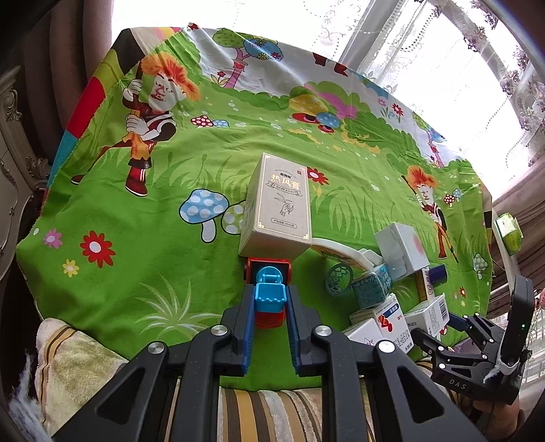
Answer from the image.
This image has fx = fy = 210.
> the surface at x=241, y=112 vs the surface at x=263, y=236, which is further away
the surface at x=241, y=112
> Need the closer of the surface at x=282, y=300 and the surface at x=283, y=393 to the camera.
the surface at x=282, y=300
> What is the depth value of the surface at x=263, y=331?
17.1 cm
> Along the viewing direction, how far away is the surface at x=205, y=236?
19.4 cm
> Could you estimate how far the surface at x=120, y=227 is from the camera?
15.8 cm
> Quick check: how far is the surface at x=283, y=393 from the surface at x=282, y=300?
10.0 cm
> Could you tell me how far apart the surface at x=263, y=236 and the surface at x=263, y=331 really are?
8.4 cm
